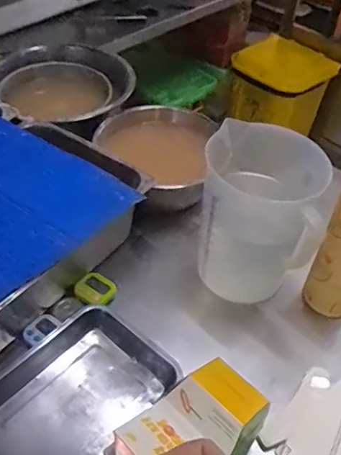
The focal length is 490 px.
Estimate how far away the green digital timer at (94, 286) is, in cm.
85.7
